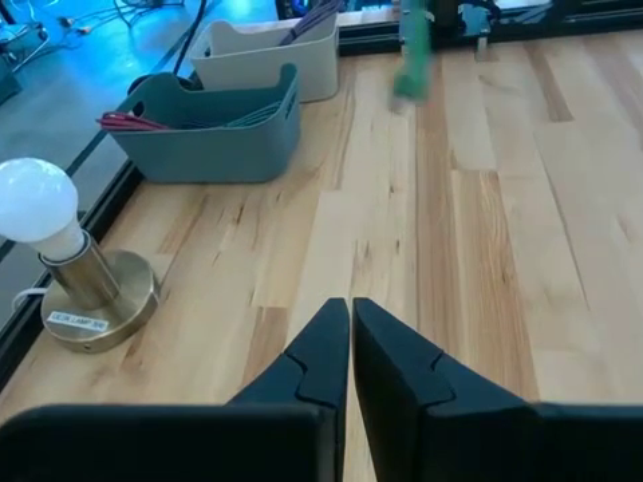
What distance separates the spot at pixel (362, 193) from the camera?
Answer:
about 45.1 centimeters
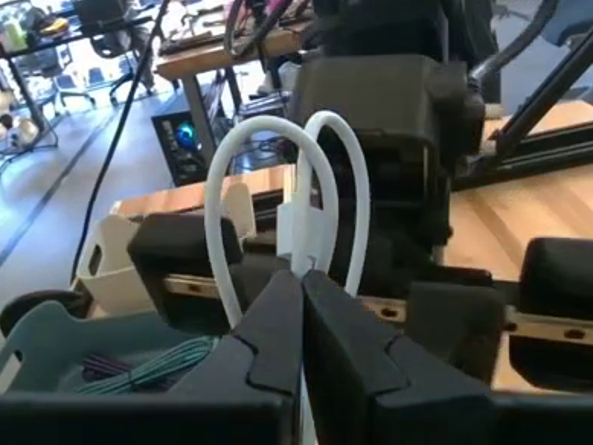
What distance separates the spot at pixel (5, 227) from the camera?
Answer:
about 284.9 centimeters
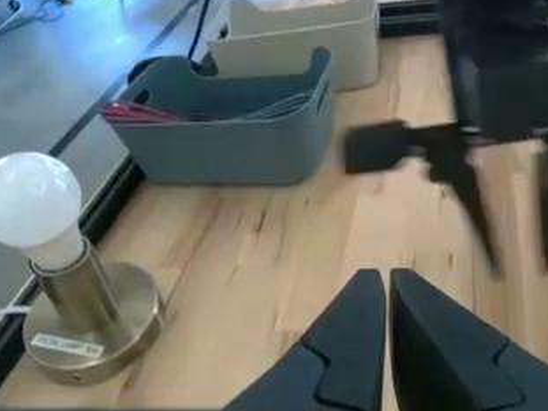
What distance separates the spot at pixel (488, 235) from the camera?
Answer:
about 33.8 centimeters
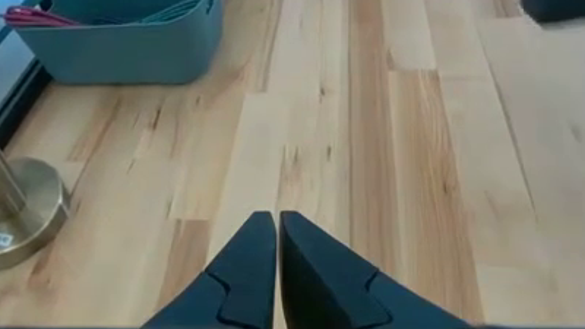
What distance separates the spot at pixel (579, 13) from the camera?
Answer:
about 31.6 centimeters
